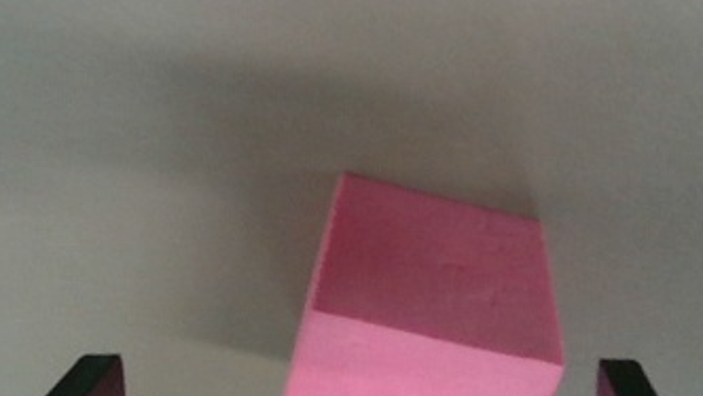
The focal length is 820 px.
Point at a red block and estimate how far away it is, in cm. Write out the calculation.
Location: (426, 363)
Edges: (298, 328), (556, 391)
Apparent size = √((556 - 298)² + (391 - 328)²) = 266 px
Real size ≈ 6.0 cm
Depth = focal length · real size / apparent size = 820 · 6.0 / 266 = 18.5 cm
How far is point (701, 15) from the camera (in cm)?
20.9
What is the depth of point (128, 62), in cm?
22.5
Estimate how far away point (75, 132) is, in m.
0.235
